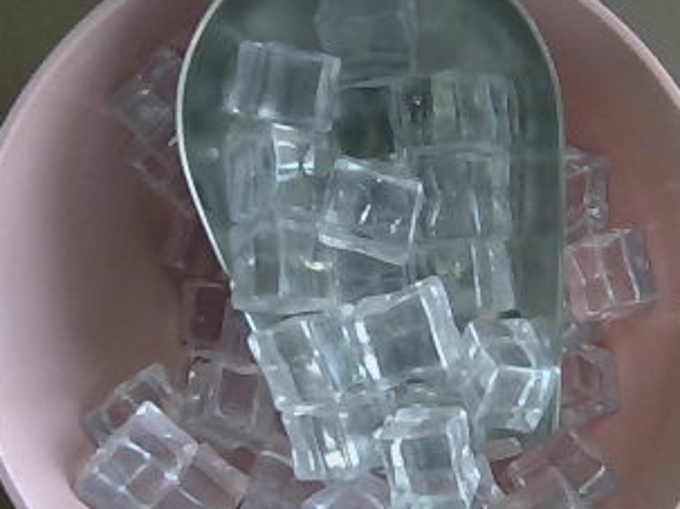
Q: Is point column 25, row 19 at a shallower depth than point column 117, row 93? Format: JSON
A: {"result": false}
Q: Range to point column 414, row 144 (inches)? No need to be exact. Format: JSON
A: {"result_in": 11}
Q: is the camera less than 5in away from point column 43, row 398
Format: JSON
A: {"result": false}
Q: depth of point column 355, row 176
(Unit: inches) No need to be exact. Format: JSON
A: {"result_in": 11}
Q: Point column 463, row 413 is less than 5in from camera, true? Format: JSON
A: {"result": false}
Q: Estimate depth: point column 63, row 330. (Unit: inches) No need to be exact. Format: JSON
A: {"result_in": 12}
